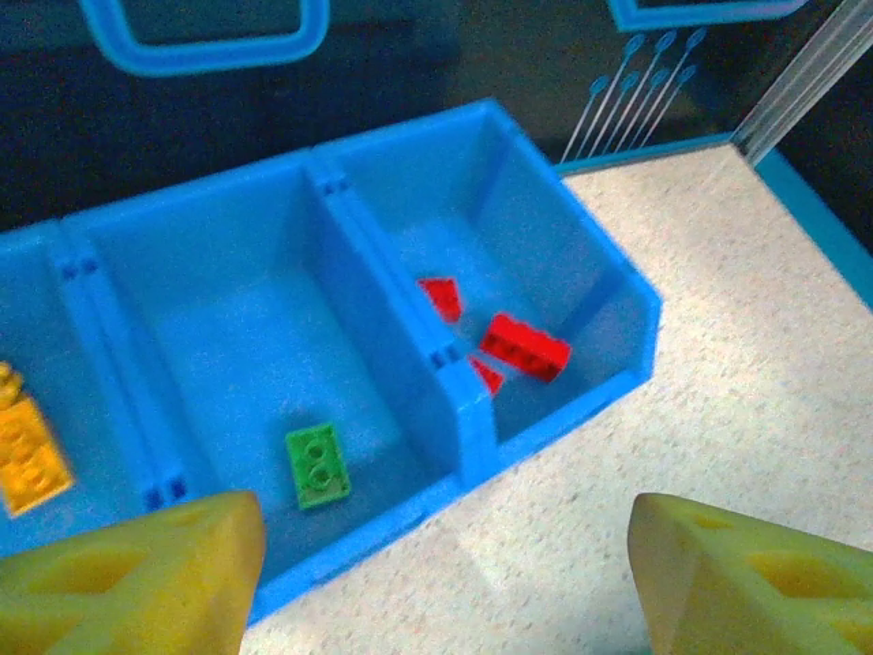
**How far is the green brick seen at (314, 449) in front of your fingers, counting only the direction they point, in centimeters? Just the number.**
20.6

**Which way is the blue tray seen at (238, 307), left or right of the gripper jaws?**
left

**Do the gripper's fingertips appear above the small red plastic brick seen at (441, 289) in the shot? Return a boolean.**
false

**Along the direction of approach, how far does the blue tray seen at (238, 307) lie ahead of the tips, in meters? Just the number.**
0.299

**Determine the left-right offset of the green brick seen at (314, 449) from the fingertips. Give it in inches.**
left 3.4

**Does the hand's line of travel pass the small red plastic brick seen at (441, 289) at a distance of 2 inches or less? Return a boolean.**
false

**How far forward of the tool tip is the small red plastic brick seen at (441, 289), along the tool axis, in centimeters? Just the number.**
32.5

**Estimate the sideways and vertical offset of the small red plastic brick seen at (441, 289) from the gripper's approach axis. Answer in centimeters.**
left 0.3 / down 9.4

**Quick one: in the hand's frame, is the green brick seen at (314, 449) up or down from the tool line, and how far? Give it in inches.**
down 6.2

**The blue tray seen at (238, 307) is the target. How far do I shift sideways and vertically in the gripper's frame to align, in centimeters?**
left 15.9 / down 9.9

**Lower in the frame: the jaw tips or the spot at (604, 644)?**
the spot at (604, 644)

